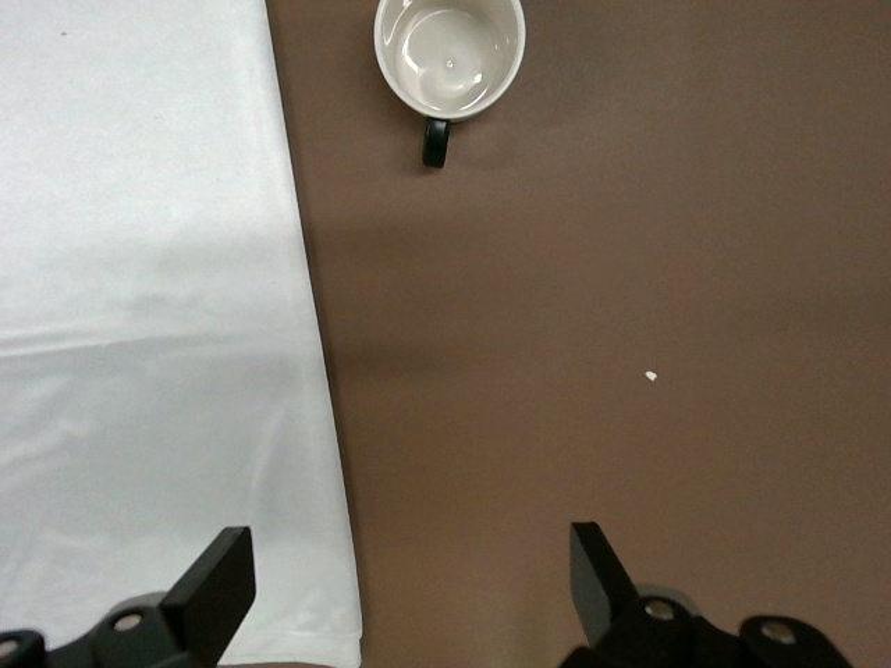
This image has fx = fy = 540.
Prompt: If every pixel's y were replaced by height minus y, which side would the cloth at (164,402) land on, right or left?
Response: left

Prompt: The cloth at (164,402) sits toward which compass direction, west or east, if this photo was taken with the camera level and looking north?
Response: west

